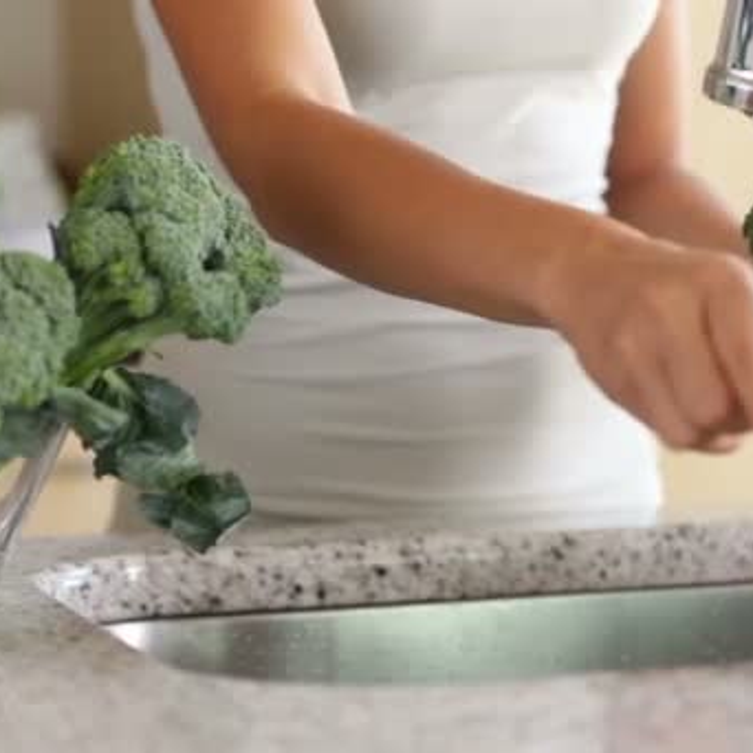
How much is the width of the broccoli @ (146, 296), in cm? around 10.7 cm
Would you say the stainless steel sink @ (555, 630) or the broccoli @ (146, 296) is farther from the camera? the stainless steel sink
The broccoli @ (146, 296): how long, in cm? around 21.3 cm
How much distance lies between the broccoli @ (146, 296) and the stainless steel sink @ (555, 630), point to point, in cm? around 45.7 cm
